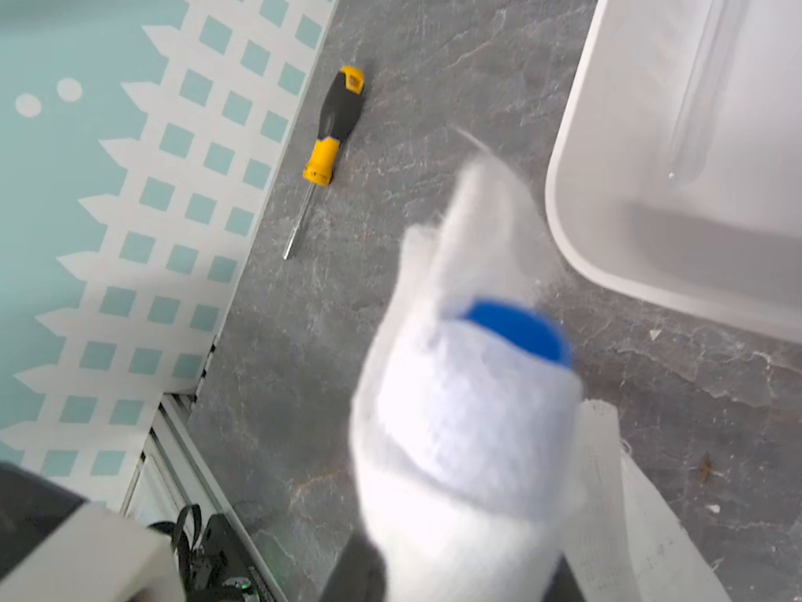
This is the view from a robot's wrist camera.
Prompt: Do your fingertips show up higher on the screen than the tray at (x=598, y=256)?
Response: No.

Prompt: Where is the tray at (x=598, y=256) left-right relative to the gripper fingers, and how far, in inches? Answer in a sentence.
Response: The side offset from the fingertips to the tray at (x=598, y=256) works out to 2.7 inches to the right.

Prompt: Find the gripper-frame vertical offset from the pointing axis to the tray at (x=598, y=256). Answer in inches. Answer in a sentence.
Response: In the end effector's frame, the vertical correction needed to align with the tray at (x=598, y=256) is 0.8 inches down.

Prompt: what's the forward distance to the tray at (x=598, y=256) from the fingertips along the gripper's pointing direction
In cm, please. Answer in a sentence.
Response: Along where the gripper points, the separation between its tips and the tray at (x=598, y=256) is 14.8 centimetres.

